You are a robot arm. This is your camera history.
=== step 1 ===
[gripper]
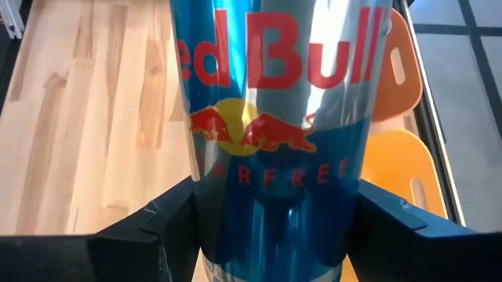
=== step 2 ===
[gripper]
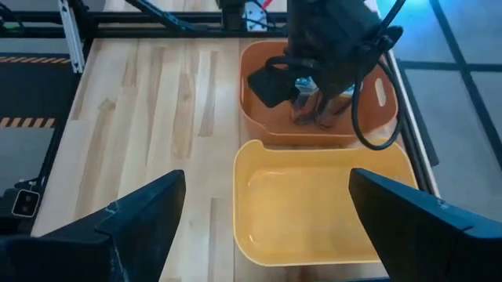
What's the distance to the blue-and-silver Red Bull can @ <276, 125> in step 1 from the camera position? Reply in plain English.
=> I'd estimate 6.1 cm.
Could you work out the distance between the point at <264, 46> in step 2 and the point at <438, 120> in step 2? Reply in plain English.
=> Approximately 151.3 cm.
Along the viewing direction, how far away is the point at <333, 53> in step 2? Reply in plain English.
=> The point at <333, 53> in step 2 sits about 27.3 cm away.
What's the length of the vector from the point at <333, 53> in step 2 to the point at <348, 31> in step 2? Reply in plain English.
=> That's roughly 2.7 cm.
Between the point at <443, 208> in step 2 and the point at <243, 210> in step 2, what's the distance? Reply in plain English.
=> Around 41.5 cm.
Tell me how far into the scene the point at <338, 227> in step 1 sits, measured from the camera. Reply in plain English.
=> 7.6 cm or so.
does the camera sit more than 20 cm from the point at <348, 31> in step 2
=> Yes
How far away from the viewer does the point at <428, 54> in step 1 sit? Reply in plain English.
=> 150.0 cm from the camera.
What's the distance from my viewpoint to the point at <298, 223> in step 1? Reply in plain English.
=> Depth: 7.0 cm.
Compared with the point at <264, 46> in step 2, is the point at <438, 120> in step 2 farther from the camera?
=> Yes
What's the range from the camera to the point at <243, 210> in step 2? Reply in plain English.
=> Roughly 46.4 cm from the viewpoint.
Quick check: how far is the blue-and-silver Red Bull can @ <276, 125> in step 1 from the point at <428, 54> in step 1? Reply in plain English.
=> About 186.0 cm, straight-line.
